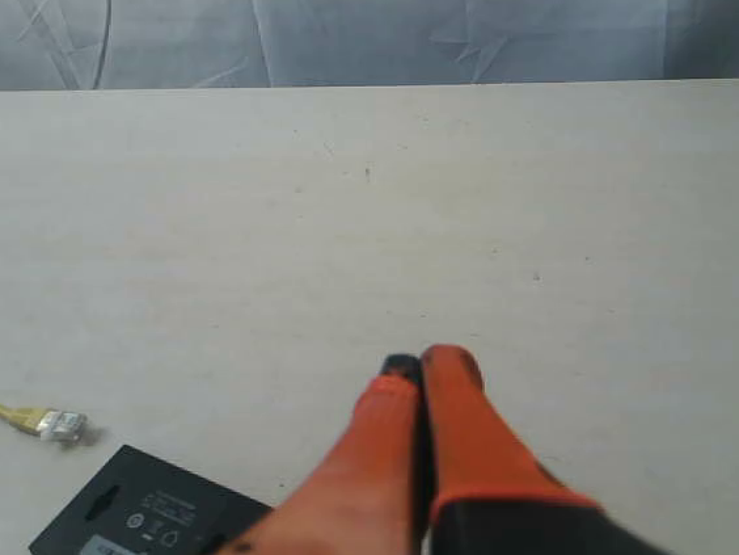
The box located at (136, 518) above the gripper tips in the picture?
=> no
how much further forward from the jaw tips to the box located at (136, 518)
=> 11.2 cm
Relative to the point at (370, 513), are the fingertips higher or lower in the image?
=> higher
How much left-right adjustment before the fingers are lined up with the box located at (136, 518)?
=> 11.7 cm to the left
